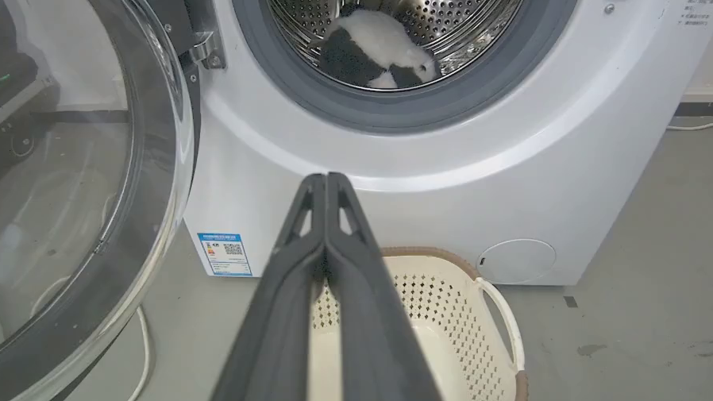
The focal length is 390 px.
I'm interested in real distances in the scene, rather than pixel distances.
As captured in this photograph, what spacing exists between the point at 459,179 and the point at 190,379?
47.9cm

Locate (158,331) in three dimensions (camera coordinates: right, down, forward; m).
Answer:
(-0.322, 0.214, 0.629)

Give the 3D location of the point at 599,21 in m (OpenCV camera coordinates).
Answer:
(0.240, -0.176, 0.372)

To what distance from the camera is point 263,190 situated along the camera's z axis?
1.701ft

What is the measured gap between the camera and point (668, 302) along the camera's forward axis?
65.8cm

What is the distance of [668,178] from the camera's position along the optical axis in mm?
865

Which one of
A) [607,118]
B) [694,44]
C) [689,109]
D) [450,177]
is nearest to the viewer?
[694,44]

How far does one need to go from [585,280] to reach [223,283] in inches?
24.64

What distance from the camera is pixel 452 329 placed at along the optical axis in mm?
588

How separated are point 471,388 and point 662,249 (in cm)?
47.4

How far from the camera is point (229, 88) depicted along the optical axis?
433 mm

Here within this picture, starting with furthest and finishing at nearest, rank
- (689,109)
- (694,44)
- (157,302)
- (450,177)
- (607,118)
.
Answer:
(689,109)
(157,302)
(450,177)
(607,118)
(694,44)

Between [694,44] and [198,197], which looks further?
[198,197]

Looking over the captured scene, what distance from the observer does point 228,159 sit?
483mm

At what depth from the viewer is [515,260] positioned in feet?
1.987

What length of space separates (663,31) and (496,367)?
393 mm

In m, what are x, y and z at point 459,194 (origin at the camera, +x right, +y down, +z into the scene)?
(0.133, -0.009, 0.514)

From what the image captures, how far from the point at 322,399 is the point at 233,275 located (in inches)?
9.73

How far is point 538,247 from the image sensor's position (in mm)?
582

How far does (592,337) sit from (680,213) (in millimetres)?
381

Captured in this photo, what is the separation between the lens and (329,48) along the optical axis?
60.5 centimetres

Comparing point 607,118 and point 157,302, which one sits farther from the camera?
point 157,302
